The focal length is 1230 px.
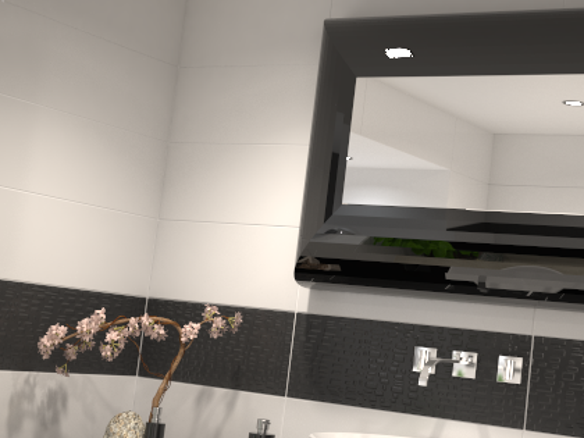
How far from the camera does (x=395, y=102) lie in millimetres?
3687

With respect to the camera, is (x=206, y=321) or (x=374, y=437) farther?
(x=206, y=321)

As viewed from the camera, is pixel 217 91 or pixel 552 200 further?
pixel 217 91

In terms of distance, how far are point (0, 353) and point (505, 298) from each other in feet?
5.16

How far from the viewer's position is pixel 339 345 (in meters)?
3.99

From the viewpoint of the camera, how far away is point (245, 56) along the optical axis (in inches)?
172

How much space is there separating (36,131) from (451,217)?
138 cm

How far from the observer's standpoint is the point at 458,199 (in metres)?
3.52

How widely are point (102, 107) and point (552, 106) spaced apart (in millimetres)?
1608

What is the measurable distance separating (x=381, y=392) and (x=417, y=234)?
58 cm

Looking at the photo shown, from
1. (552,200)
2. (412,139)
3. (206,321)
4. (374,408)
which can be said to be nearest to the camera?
(552,200)

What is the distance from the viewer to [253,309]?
420 cm

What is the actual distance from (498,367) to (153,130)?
61.6 inches

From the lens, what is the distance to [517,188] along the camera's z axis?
342 centimetres

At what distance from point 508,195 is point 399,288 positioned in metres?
0.51

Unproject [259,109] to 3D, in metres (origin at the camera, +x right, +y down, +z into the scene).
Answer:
(-0.11, -0.38, 4.31)

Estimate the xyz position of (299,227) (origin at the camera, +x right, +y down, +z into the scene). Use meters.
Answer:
(0.03, 0.03, 3.91)

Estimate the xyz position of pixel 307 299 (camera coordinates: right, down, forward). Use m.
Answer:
(0.05, 0.26, 4.08)

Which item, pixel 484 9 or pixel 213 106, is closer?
pixel 484 9

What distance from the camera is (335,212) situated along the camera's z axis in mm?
3762

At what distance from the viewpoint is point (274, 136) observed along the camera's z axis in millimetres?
4256

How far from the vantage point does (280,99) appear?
4265mm

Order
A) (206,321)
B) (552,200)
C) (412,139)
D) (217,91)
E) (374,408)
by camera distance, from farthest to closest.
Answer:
(217,91) > (206,321) > (374,408) > (412,139) > (552,200)
